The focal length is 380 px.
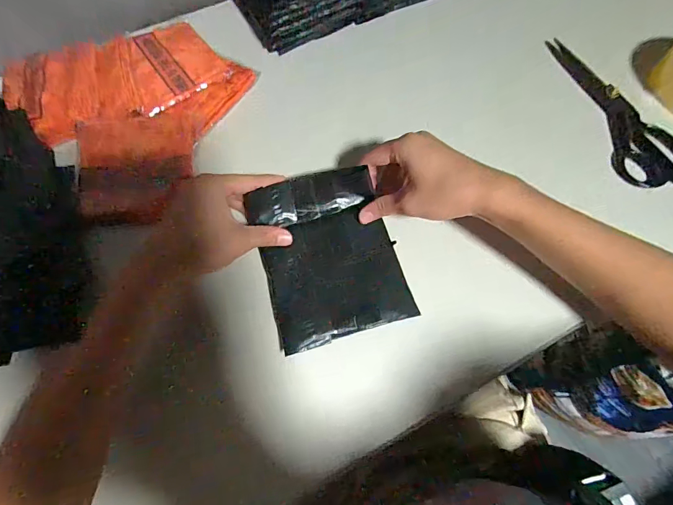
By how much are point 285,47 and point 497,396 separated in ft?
1.79

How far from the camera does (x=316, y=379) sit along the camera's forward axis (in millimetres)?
355

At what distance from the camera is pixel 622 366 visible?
28.37 inches

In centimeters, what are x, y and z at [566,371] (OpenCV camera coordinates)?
(51.4, 26.8, 86.9)

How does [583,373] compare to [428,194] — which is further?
[583,373]

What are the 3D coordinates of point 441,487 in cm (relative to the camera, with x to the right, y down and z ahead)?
(9.9, 22.3, 36.4)

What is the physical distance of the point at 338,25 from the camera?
518mm

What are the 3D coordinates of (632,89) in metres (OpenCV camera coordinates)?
(0.379, -0.210, 0.499)

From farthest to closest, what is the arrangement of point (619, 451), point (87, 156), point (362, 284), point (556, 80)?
point (619, 451), point (556, 80), point (87, 156), point (362, 284)

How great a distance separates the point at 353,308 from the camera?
0.38 meters

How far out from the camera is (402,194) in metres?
0.37

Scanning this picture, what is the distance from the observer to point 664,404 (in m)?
0.68

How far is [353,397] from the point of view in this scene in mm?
354

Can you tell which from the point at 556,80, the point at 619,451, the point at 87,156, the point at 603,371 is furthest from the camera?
the point at 619,451

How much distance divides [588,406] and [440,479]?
66.4 cm

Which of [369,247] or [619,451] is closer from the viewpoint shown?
[369,247]

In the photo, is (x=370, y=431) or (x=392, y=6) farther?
(x=392, y=6)

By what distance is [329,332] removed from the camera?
36.0 centimetres

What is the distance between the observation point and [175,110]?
0.44 m

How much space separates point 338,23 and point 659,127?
415 mm

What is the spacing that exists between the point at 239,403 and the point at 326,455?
0.09 metres

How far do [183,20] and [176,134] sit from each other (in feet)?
0.62

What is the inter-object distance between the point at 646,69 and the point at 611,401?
623 mm
